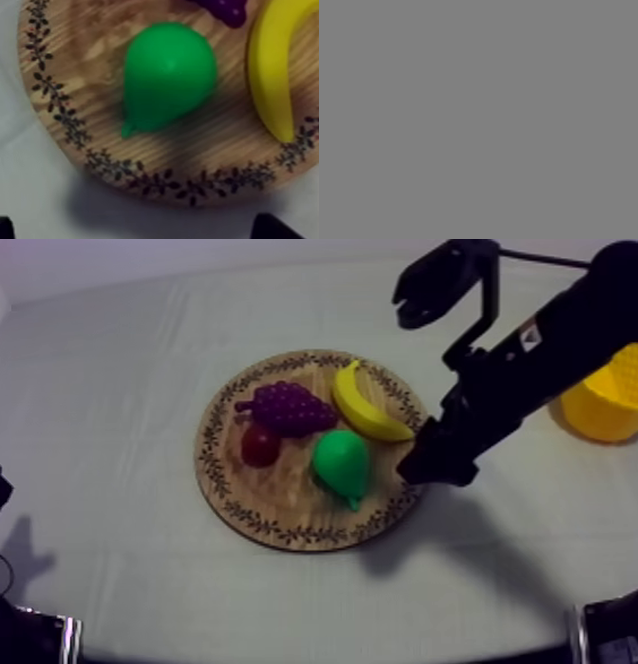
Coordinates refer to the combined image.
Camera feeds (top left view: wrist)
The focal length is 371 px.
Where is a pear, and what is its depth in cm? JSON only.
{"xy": [167, 72], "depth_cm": 23.4}
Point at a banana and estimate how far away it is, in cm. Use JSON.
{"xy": [284, 53], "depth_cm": 24.4}
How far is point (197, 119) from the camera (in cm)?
28.1
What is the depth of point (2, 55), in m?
0.310
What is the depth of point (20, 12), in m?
0.299
